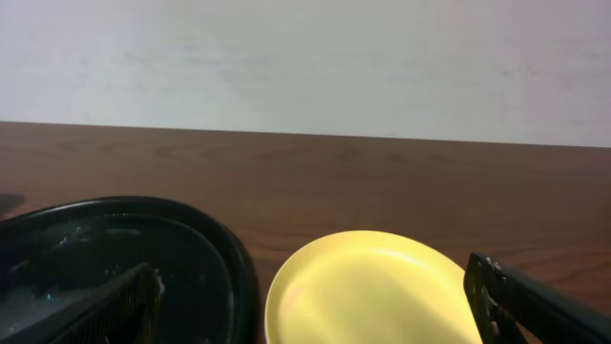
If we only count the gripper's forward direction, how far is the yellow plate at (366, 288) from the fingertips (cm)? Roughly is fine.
15 centimeters forward.
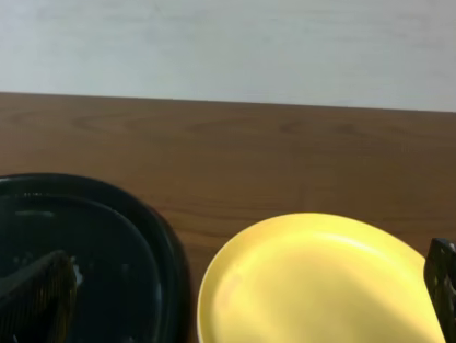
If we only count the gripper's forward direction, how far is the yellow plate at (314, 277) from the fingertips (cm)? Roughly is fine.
15 centimeters forward.
